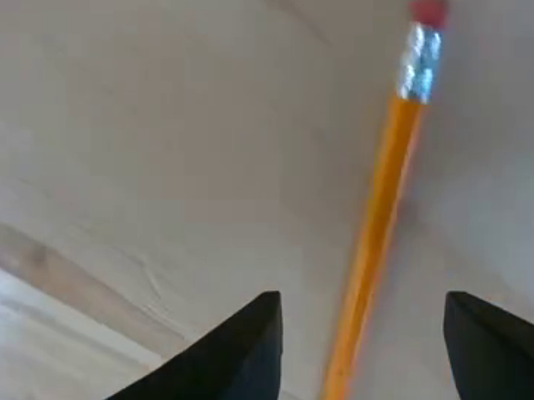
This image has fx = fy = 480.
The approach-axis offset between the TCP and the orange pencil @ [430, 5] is 0.018 meters.
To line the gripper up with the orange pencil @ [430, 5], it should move 0.012 meters to the right and 0.067 meters up.
